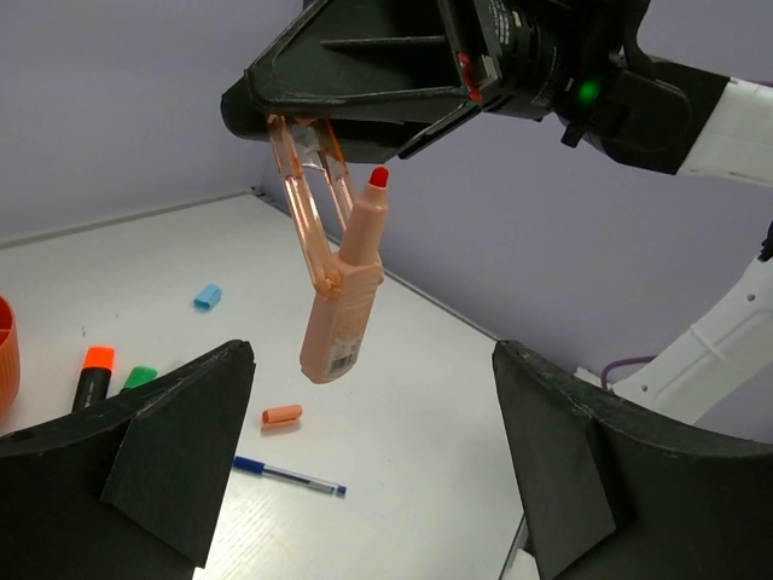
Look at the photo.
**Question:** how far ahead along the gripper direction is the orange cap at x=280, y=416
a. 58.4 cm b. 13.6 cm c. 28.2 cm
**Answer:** b

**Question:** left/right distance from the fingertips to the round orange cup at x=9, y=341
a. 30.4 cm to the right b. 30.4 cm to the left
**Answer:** b

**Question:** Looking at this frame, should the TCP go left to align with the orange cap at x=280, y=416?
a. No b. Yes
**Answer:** b

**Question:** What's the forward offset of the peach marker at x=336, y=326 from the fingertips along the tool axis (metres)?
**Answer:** 0.010 m

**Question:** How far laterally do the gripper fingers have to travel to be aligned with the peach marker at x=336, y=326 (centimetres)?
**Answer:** 1.2 cm to the left

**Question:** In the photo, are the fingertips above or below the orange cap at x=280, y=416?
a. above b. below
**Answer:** a

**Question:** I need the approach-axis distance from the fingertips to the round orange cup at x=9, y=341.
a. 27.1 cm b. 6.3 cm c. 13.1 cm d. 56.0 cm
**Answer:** c

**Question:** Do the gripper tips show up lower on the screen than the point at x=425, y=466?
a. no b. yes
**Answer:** a

